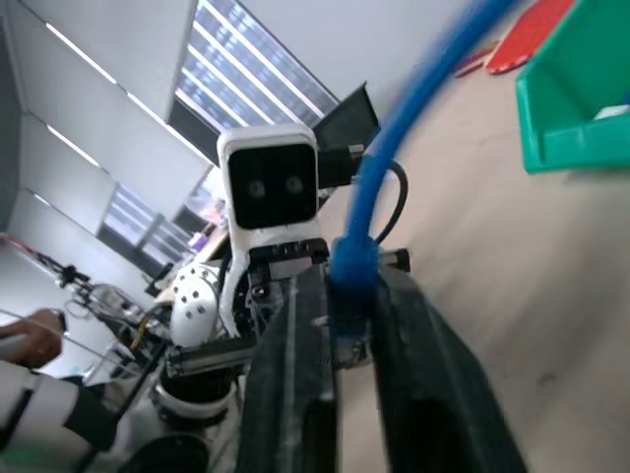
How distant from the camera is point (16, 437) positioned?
9.87 inches

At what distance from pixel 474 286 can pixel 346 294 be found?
209 mm

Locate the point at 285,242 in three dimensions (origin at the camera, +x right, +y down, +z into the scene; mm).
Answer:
(-12, 3, 203)

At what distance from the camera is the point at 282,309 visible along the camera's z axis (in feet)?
0.247

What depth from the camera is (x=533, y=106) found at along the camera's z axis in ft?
0.805

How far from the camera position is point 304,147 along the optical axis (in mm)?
187

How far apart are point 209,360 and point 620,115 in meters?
0.250

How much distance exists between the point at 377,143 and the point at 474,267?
235 millimetres

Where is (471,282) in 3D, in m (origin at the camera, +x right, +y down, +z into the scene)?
(0.112, 0.032, 0.270)

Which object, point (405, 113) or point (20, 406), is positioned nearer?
point (405, 113)

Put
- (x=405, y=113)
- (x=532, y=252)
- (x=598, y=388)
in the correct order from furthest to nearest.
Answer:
(x=532, y=252)
(x=598, y=388)
(x=405, y=113)

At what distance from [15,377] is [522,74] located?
0.400 meters

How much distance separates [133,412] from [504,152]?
0.387 meters

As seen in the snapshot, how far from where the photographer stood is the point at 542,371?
0.613ft

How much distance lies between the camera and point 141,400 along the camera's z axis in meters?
0.328

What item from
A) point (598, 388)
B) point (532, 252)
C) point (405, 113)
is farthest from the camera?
point (532, 252)

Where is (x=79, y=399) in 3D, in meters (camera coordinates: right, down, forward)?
(-0.173, 0.123, 0.288)

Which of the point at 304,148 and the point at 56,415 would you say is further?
the point at 56,415

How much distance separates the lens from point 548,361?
0.616 feet

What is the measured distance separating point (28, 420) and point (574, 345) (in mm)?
331

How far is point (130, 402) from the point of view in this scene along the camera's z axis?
1.041ft

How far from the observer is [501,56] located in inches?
19.29

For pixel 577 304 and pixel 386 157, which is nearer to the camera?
pixel 386 157
